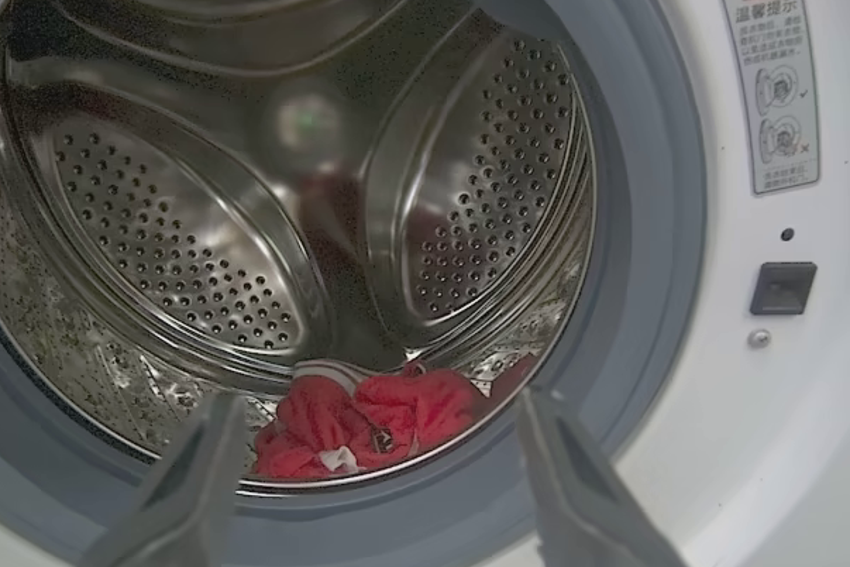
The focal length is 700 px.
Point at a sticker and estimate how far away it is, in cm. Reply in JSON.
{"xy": [770, 72], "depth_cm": 24.0}
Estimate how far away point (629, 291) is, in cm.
27.8
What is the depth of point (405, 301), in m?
0.695
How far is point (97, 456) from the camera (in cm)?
38.4
